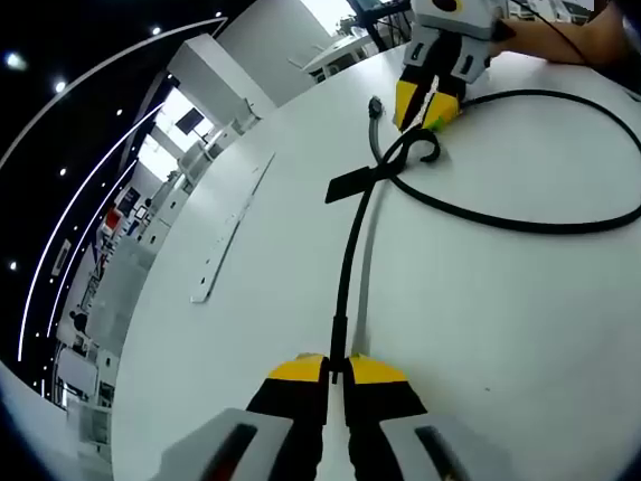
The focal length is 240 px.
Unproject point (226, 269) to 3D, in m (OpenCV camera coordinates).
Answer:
(-0.116, 0.035, 0.273)

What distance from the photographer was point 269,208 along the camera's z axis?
0.289m

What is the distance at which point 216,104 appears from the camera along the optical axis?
3.415 meters

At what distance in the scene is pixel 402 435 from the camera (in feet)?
0.143

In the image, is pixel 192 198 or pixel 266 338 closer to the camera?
pixel 266 338

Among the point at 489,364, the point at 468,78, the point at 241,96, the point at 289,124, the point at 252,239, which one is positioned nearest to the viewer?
the point at 489,364

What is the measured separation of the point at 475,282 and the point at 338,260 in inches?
3.78

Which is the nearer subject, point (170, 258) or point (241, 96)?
point (170, 258)

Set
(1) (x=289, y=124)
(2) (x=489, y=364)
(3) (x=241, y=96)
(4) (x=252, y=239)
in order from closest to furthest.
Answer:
1. (2) (x=489, y=364)
2. (4) (x=252, y=239)
3. (1) (x=289, y=124)
4. (3) (x=241, y=96)

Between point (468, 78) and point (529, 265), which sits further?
point (468, 78)

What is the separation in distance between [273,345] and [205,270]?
203 mm

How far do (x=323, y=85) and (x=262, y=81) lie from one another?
486.7cm

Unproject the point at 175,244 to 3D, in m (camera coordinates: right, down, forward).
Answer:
(-0.409, 0.010, 0.571)

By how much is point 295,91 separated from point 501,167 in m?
5.276

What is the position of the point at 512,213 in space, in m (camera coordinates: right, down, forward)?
(0.111, -0.016, 0.103)

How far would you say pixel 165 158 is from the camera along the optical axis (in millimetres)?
5674

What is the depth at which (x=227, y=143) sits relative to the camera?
8.419ft

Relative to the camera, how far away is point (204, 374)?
0.624ft

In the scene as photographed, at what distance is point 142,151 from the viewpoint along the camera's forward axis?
5.418 metres

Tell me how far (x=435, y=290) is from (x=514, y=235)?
5.6 centimetres

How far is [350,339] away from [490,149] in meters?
0.168

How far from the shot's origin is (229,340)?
0.194 metres

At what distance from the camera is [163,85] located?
3.711 metres
